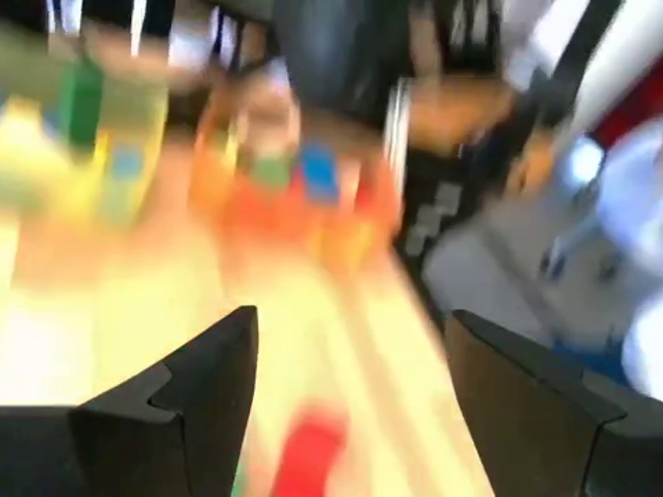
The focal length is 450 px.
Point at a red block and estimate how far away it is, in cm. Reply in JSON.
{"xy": [311, 449], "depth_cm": 25.5}
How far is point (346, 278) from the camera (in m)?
0.410
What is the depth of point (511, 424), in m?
0.077
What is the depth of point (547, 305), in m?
2.033
